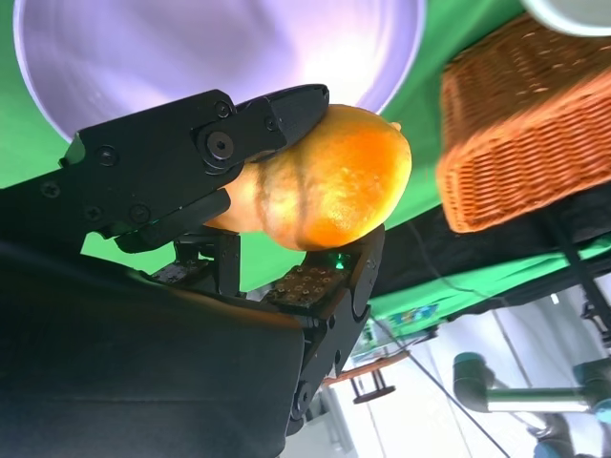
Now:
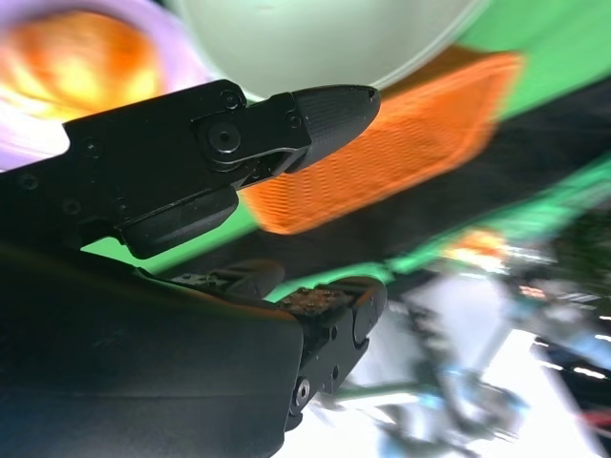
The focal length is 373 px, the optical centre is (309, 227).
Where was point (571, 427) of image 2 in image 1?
out of view
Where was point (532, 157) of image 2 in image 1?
out of view
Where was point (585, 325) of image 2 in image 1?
out of view
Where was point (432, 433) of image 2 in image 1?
out of view
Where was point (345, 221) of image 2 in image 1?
hidden
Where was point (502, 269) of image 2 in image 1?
out of view
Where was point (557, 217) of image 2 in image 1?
out of view
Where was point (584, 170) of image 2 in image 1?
out of view
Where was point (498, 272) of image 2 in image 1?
out of view
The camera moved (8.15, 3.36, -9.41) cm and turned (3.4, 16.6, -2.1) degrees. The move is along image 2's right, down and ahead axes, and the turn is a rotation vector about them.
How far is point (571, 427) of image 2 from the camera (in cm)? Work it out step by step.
Same point in image 1: out of view, so can't triangulate
Depth ≈ 150.0 cm
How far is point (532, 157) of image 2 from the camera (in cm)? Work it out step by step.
Same point in image 1: out of view, so can't triangulate
Depth ≈ 84.0 cm
